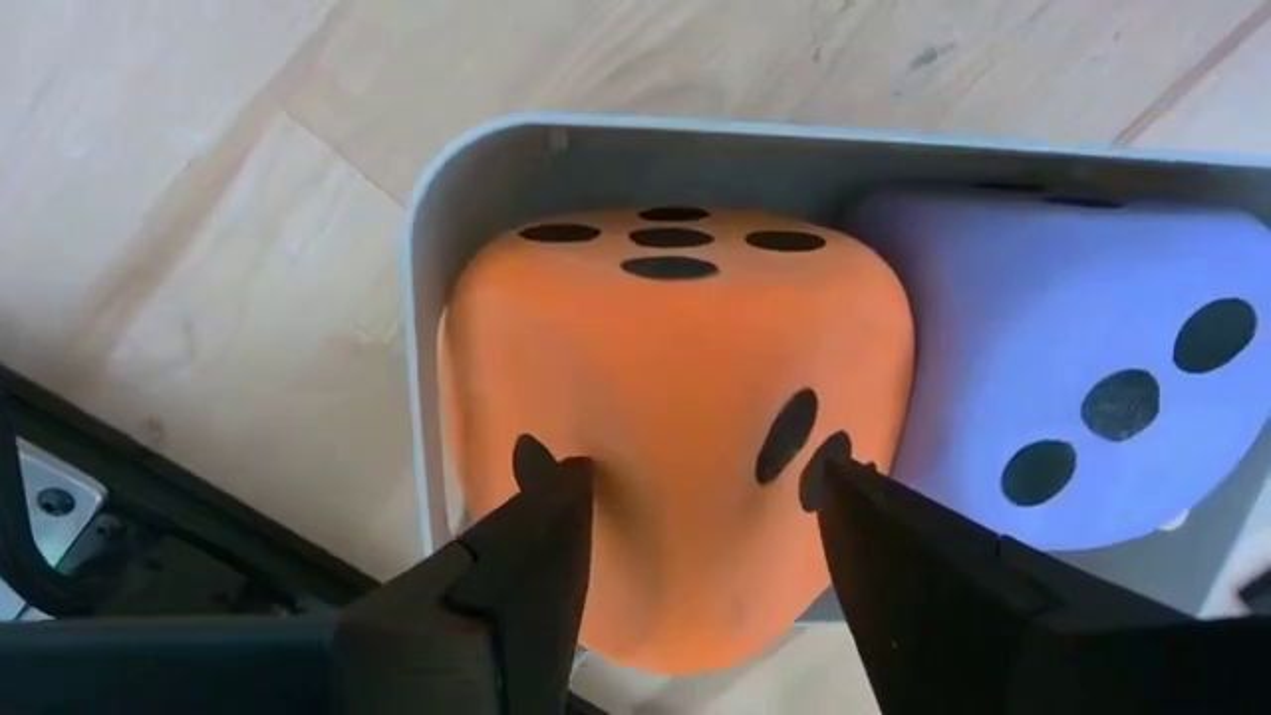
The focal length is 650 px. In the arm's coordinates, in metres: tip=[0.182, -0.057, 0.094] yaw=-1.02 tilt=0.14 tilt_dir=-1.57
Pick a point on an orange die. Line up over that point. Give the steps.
Orange die: pixel (666, 406)
Where the gripper would land: (699, 476)
Error right in the picture ~ -0.006 m
Error up in the picture ~ 0.014 m
Picture right, in the arm's axes = (cos(yaw), sin(yaw)) = (cos(-1.02), sin(-1.02)) = (0.523, -0.852)
Picture up, in the arm's axes = (-sin(yaw), cos(yaw)) = (0.852, 0.523)
Move = error right * picture right + error up * picture up = -0.006 * (0.523, -0.852) + 0.014 * (0.852, 0.523) = (0.009, 0.012) m
Target = tip + move = (0.182, -0.057) + (0.009, 0.012) = (0.191, -0.045) m
Distance to move = sqrt(0.009**2 + 0.012**2) = 0.015 m
Lined up already (within 0.02 m)? 0.015 < 0.02, so yes
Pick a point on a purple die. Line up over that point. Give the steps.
Purple die: pixel (1083, 388)
Where the gripper would land: (699, 476)
Error right in the picture ~ 0.083 m
Error up in the picture ~ 0.004 m
Picture right, in the arm's axes = (cos(yaw), sin(yaw)) = (cos(-1.02), sin(-1.02)) = (0.523, -0.852)
Picture up, in the arm's axes = (-sin(yaw), cos(yaw)) = (0.852, 0.523)
Move = error right * picture right + error up * picture up = 0.083 * (0.523, -0.852) + 0.004 * (0.852, 0.523) = (0.047, -0.069) m
Target = tip + move = (0.182, -0.057) + (0.047, -0.069) = (0.229, -0.126) m
Distance to move = sqrt(0.047**2 + (-0.069)**2) = 0.083 m
Lined up already (within 0.02 m)? 0.083 >= 0.02, so no
